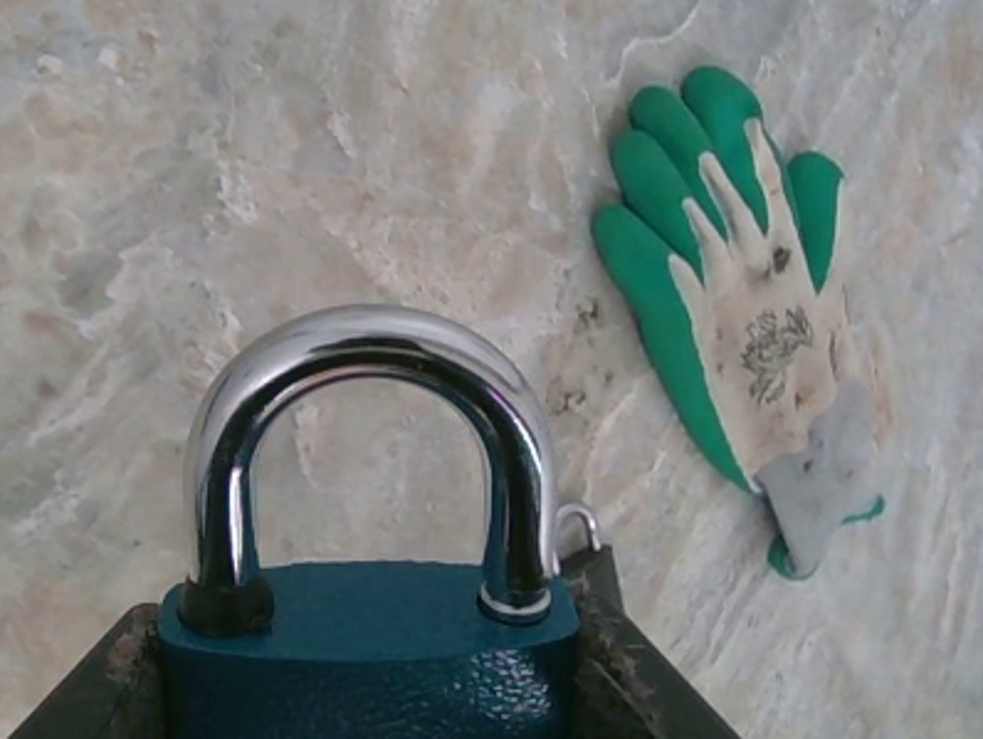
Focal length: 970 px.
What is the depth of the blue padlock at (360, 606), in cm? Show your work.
Actual span ≈ 3.8 cm
Opposite edges: (164, 606), (571, 606)
Apparent span = 571 − 164 = 407 px
Distance = focal length × actual span ÷ apparent span = 970 × 3.8 ÷ 407 = 9.1 cm
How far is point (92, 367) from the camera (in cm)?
25.7
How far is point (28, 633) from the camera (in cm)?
24.9
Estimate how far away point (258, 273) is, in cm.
28.2
